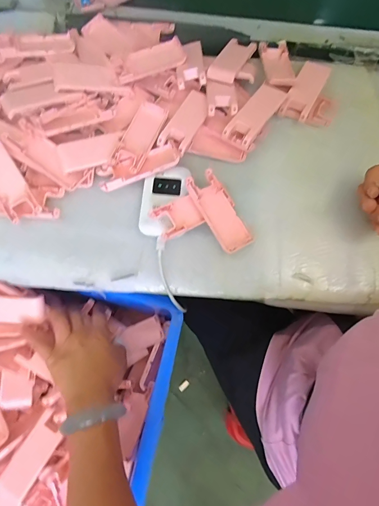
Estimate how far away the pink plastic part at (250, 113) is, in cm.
43.0
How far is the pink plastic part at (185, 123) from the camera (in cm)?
43.1
